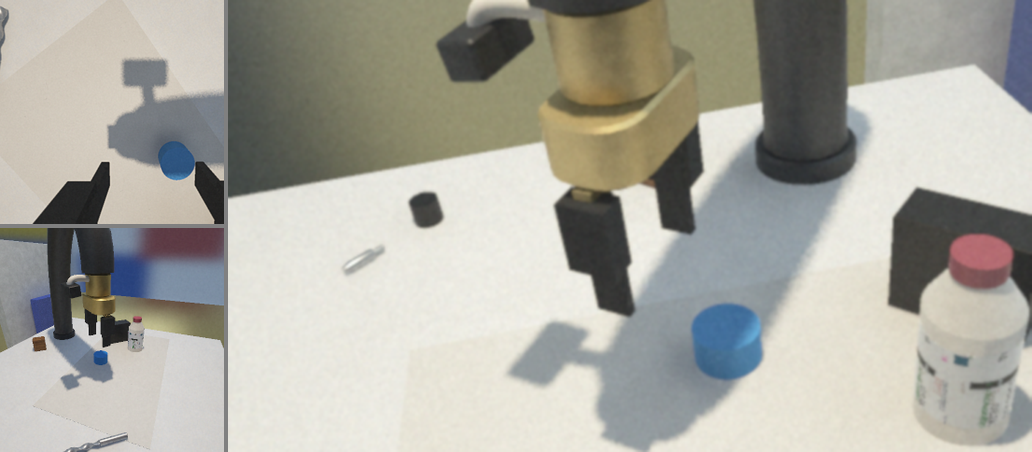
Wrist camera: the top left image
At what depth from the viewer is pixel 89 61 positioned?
229mm

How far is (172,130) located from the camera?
0.727 feet

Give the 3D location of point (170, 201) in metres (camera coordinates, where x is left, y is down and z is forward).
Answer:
(-0.091, 0.138, 0.235)

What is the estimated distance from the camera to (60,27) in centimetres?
23.0

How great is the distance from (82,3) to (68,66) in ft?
0.273

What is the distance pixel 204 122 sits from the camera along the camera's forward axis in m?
0.212

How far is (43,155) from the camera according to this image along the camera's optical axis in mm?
257

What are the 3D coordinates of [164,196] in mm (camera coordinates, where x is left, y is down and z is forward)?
(-81, 129, 236)

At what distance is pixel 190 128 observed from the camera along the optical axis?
21.7cm

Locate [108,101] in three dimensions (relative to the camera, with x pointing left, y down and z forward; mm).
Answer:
(2, -14, 232)

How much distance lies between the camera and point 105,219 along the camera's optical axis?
0.839ft

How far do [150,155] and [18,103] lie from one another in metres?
0.198

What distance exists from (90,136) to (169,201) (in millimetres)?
156

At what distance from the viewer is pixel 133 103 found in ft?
0.742

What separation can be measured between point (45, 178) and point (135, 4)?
273 mm

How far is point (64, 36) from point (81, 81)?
0.199ft

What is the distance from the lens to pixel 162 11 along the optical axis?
0.674 feet
